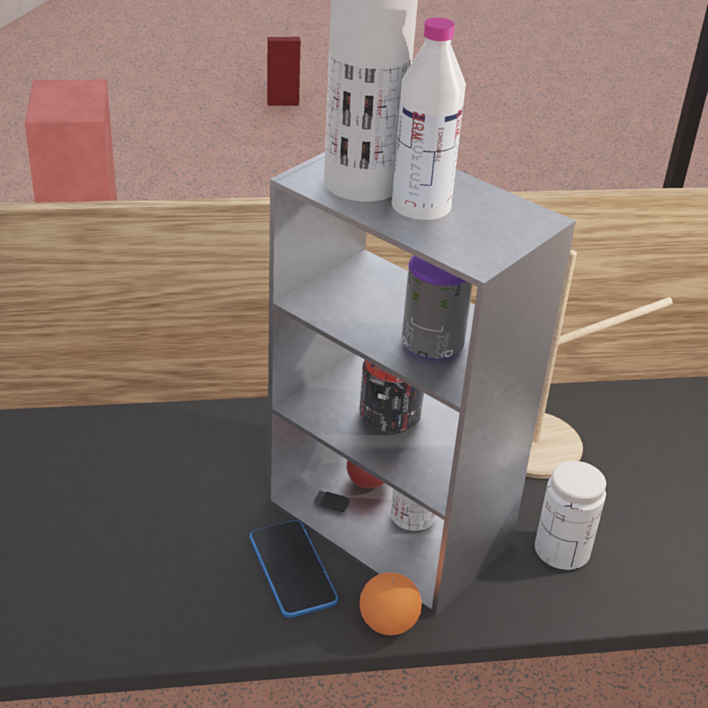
The segment joining the phone at (293,568) and the jar at (571,515) has a length of 0.36 m.
Measured from the camera, the closer of the bottle at (429,127) and the jar at (571,515) is the bottle.
From the viewpoint of this photo, the plug at (332,500) is 1.58 m away.
The 3D distance between the bottle at (429,127) and the plug at (332,500) comes to 0.61 m.
The camera is separated from the phone at (293,568) by 1.49 m.
The picture puts point (516,375) at a depth of 1.31 m.
